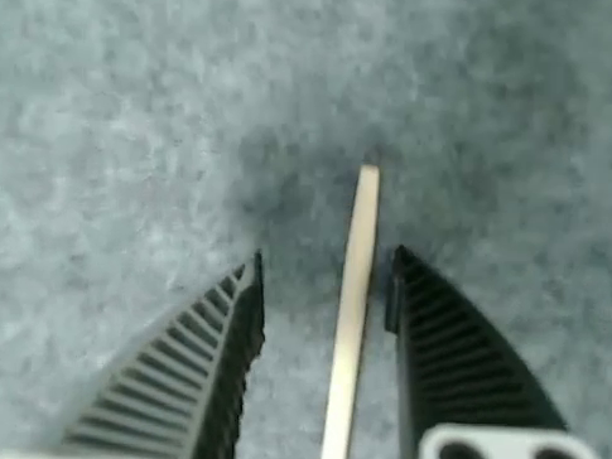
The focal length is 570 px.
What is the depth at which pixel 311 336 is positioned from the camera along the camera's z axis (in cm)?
12.8

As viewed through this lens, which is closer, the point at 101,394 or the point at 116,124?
the point at 101,394

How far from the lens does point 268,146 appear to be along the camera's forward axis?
123mm

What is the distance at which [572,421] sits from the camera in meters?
0.127

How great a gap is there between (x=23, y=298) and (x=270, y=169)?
0.220 feet

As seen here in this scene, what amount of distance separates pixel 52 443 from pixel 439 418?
55mm

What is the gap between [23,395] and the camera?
0.468ft

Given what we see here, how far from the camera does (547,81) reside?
113 millimetres

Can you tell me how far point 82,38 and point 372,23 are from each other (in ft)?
0.203

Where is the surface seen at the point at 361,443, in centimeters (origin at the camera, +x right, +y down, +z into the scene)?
(1.3, 4.8, 13.0)

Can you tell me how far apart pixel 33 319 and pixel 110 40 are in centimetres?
6.8

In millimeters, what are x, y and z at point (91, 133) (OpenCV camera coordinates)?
(-47, -21, 127)

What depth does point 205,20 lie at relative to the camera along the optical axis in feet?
0.389

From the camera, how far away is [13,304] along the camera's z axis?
138mm

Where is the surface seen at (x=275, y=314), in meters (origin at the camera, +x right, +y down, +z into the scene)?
(-0.007, 0.019, 0.129)

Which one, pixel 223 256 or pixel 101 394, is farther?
pixel 223 256

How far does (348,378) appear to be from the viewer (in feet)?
0.418

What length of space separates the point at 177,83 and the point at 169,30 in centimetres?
1.1

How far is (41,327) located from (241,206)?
5.7 cm

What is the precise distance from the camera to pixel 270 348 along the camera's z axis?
129 millimetres
